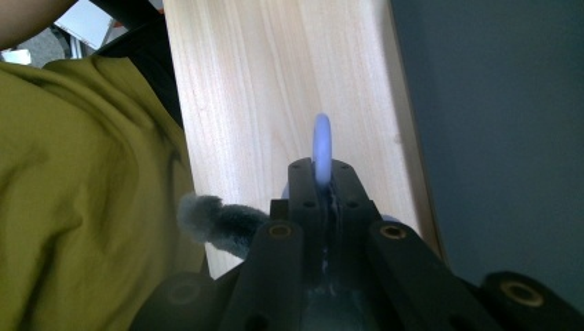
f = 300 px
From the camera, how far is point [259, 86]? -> Looks like 213 millimetres.
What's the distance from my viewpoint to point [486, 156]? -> It's 170 millimetres away.
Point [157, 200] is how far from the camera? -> 283 millimetres or so.
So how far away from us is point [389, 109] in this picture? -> Depth: 188 millimetres.
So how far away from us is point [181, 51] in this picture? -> It's about 233 millimetres away.
